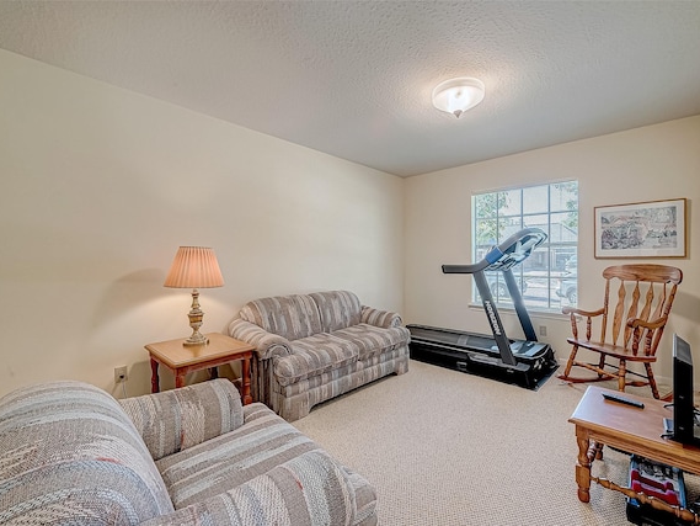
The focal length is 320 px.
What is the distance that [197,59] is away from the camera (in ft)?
6.81

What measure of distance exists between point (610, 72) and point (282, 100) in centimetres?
234

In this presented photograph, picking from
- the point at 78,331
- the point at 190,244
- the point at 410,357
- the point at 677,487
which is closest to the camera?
the point at 677,487

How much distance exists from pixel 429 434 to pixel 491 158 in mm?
3258

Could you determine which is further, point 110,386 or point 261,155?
point 261,155

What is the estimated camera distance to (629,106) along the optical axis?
8.19ft

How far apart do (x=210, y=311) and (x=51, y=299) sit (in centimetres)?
103

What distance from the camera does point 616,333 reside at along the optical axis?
9.39 ft

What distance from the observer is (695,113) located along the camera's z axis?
8.57 ft

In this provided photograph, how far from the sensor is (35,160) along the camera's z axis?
217 centimetres

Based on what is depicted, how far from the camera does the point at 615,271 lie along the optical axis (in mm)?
2903

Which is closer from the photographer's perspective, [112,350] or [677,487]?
[677,487]

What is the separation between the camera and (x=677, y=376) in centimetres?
128

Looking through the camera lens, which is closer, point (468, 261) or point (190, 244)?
point (190, 244)

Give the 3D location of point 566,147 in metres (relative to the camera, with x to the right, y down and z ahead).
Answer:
(2.37, -1.26, 3.33)

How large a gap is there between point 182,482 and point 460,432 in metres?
1.75

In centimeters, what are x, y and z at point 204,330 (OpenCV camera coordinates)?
(-126, 60, 288)

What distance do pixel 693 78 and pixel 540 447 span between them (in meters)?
2.74

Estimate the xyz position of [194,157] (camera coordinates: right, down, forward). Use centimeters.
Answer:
(-132, -91, 282)

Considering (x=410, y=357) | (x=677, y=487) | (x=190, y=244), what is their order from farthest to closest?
(x=410, y=357) → (x=190, y=244) → (x=677, y=487)

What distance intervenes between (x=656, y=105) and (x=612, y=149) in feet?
2.07

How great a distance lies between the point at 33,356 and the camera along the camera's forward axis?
2177 mm

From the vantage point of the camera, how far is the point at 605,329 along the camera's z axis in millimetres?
3030
